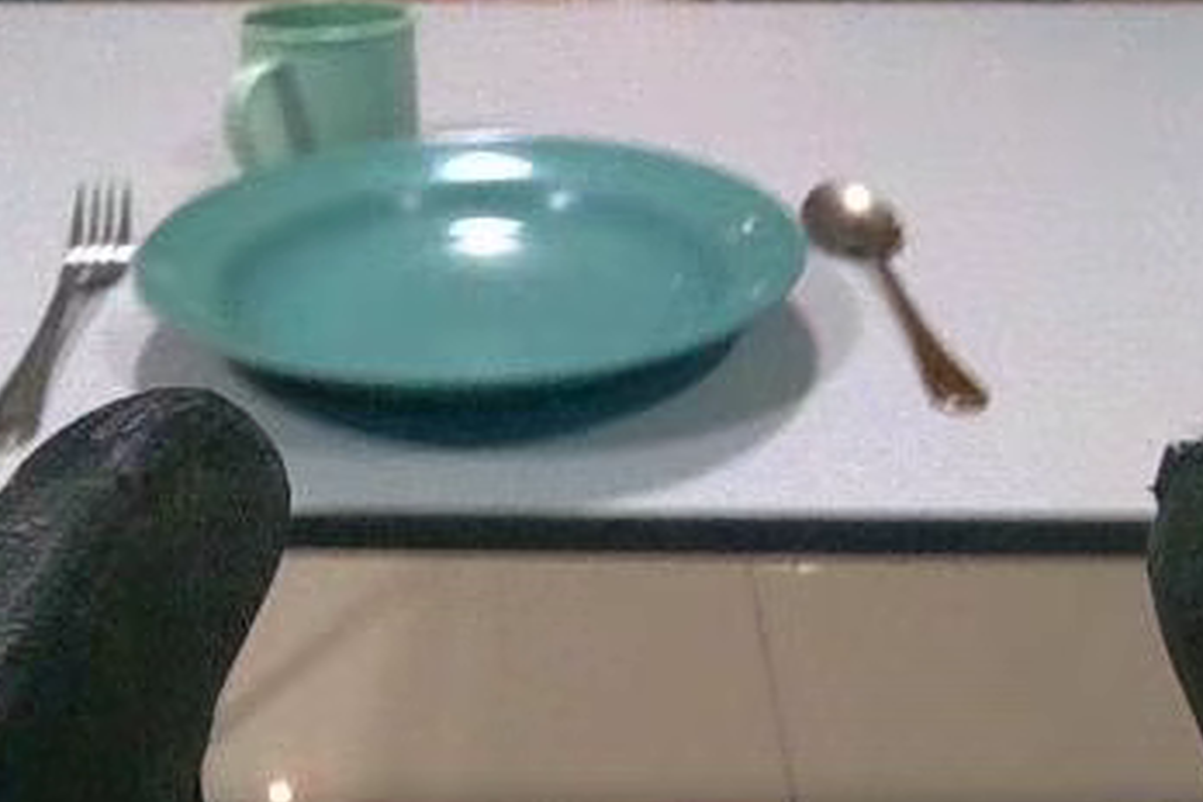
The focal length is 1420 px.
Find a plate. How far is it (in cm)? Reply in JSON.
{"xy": [468, 260], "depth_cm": 51.6}
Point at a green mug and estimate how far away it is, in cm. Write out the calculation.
Location: (330, 70)
Edge pixels: (231, 83), (414, 75)
Apparent size = √((414 - 231)² + (83 - 75)²) = 183 px
True size ≈ 7.5 cm
Distance from the camera = focal length · true size / apparent size = 1420 · 7.5 / 183 = 58.2 cm
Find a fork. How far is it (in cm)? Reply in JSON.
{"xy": [98, 243], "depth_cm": 57.2}
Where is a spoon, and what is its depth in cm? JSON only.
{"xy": [852, 219], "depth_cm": 54.1}
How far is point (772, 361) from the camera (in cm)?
47.4
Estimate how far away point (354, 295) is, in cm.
49.3
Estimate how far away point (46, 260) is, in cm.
55.1
